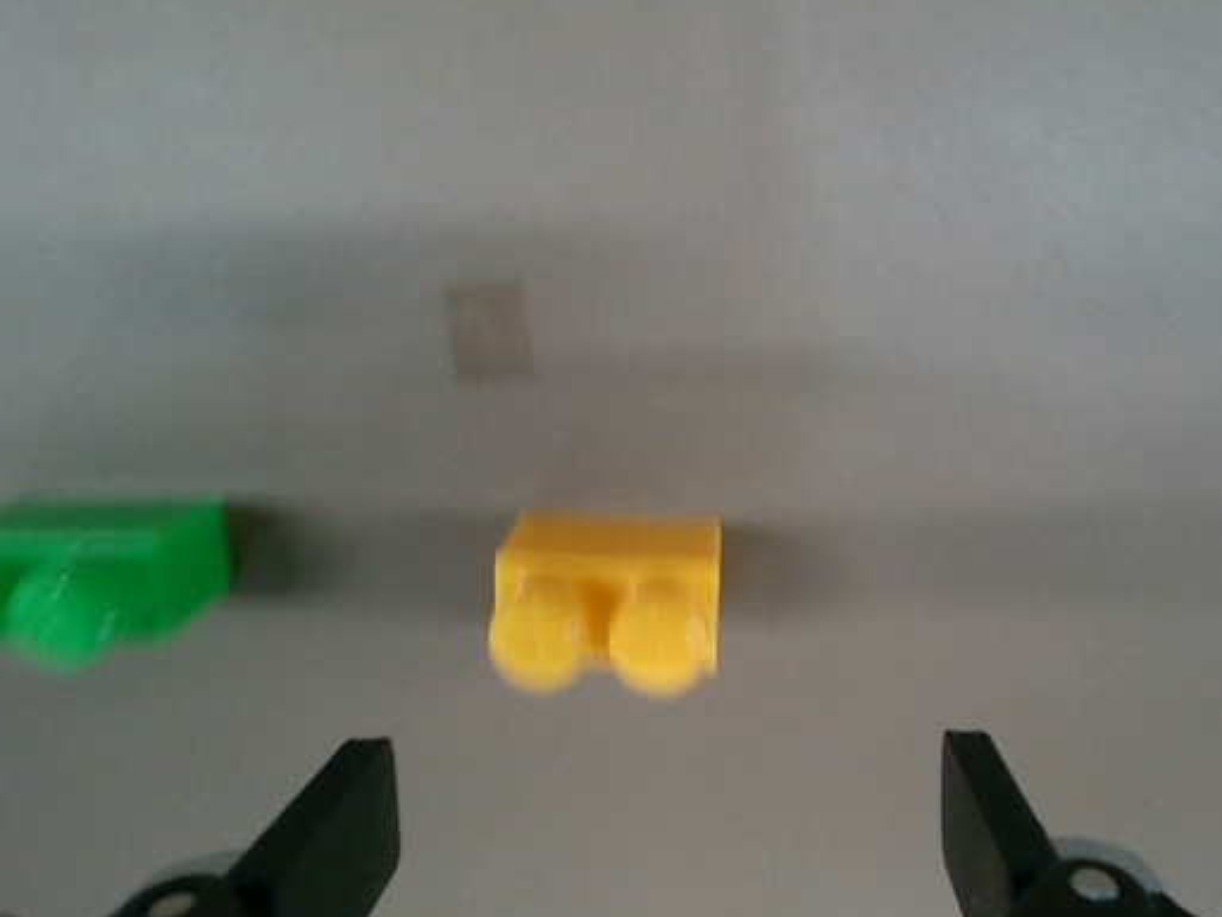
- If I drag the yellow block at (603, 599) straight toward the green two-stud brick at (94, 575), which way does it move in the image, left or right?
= left
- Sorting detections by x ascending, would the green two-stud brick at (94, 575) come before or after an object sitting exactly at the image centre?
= before
